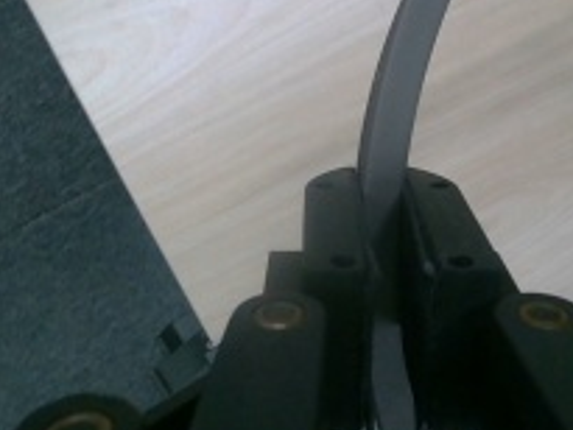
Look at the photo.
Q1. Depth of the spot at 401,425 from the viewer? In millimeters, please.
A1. 113 mm

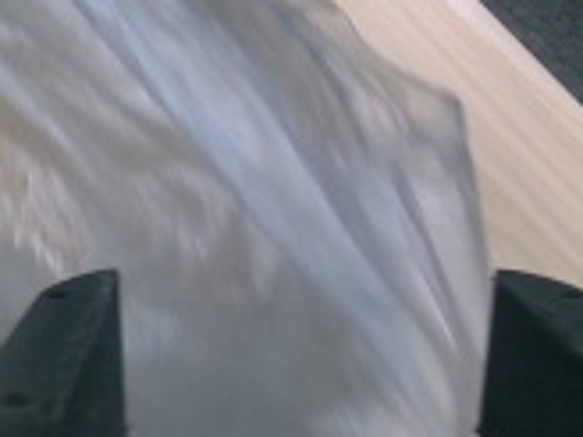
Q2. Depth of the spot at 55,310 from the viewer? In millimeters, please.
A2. 92 mm

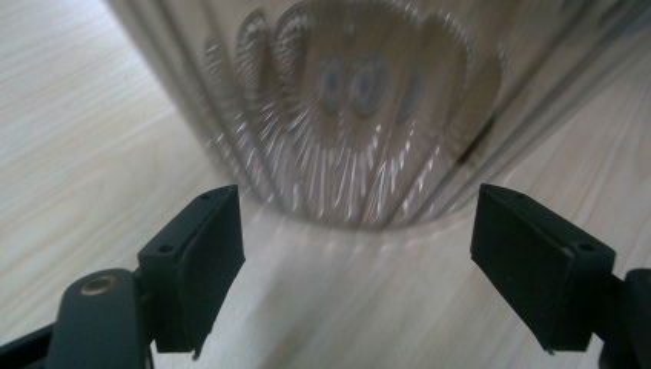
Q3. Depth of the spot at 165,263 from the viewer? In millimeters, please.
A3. 64 mm

